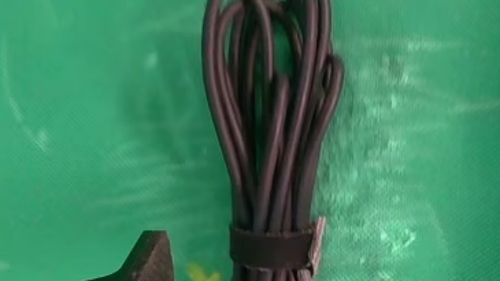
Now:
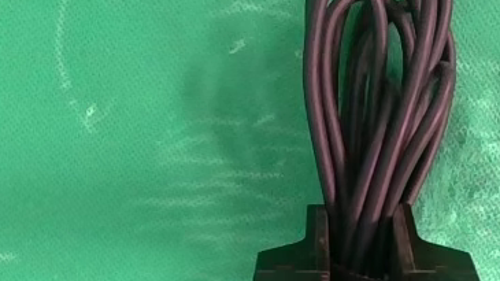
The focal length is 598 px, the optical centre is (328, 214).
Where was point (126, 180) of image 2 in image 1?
[83, 186]
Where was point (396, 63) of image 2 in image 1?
[284, 57]
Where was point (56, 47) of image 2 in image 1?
[4, 85]
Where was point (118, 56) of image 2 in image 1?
[56, 85]
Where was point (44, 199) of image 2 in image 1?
[20, 212]
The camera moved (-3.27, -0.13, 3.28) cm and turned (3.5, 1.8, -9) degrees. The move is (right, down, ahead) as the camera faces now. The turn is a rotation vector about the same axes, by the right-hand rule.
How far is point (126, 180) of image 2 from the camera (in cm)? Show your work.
Same point in image 1: (83, 186)
Lens distortion: small
With the camera's turn undone = (83, 186) rotated by (-3.5, -1.8, 9) degrees = (66, 182)
Shift in x = 66 - 126 = -60 px
Pixels from centre = 66 - 328 = -262 px
Depth = (focal length * move right - pixels from centre * move ahead) / shift = (598 * (-3.27) - (-262) * 3.28) / (-60) = (-1955.46 - (-859.36)) / (-60) = -1096.1 / (-60) = 18.3 cm
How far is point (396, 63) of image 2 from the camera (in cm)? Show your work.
Same point in image 1: (284, 57)
Lens distortion: small
With the camera's turn undone = (284, 57) rotated by (-3.5, -1.8, 9) degrees = (288, 89)
Shift in x = 288 - 396 = -108 px
Pixels from centre = 288 - 328 = -40 px
Depth = (focal length * move right - pixels from centre * move ahead) / shift = (598 * (-3.27) - (-40) * 3.28) / (-108) = (-1955.46 - (-131.2)) / (-108) = -1824.26 / (-108) = 16.9 cm
